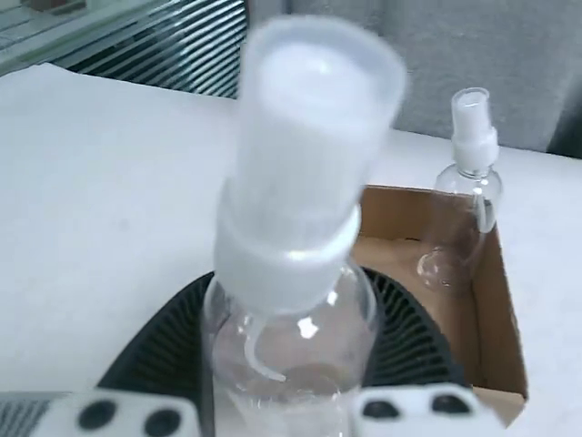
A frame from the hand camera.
Prompt: What distance is the spot at (322,342) from the camera at? [inches] Use a full sentence.
Response: Measured from the camera, the spot at (322,342) is 4.3 inches away.

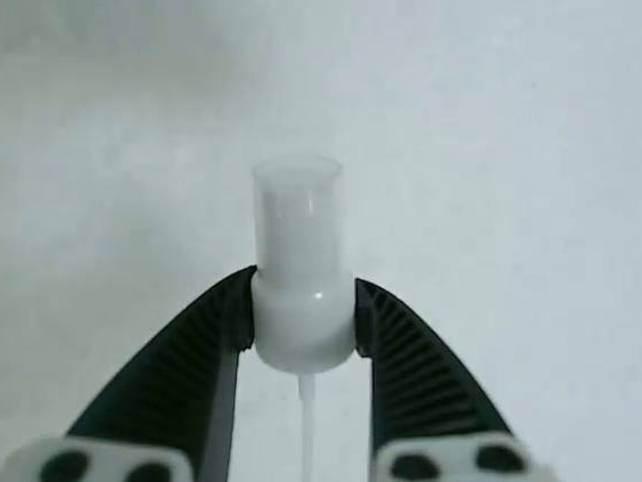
Prompt: What distance is the spot at (542,344) from the camera at? [inches] Use a full sentence.
Response: Measured from the camera, the spot at (542,344) is 8.9 inches away.

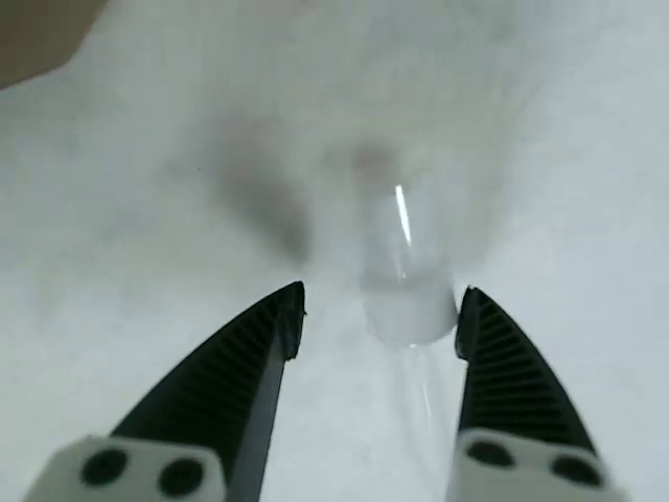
Prompt: What distance is the spot at (557,360) from the camera at? [inches] Use a full sentence.
Response: Measured from the camera, the spot at (557,360) is 6.2 inches away.

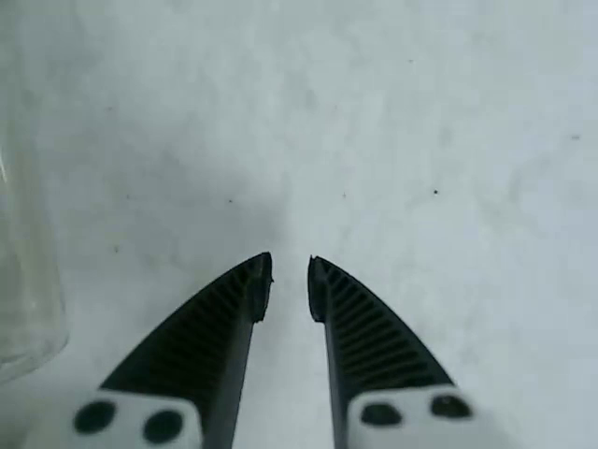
Prompt: What distance is the spot at (111,283) from the camera at? [inches] Use a full sentence.
Response: Measured from the camera, the spot at (111,283) is 6.8 inches away.

